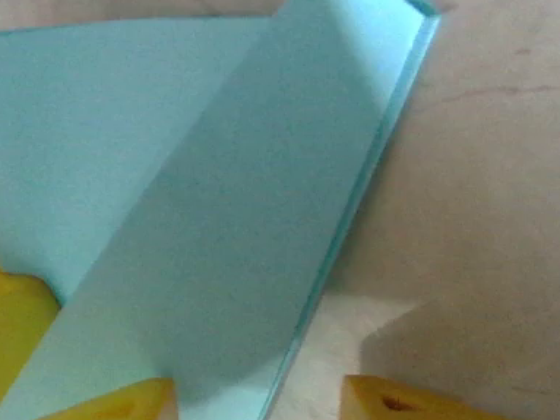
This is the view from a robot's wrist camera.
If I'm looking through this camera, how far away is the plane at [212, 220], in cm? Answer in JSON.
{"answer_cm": 8}
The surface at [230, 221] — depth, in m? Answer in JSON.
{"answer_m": 0.08}
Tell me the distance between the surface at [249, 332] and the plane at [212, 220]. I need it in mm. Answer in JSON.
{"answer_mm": 20}
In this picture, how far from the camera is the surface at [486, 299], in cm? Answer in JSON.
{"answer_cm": 7}
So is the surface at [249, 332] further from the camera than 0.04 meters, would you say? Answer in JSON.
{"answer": true}
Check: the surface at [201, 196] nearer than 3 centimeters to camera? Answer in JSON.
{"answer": false}
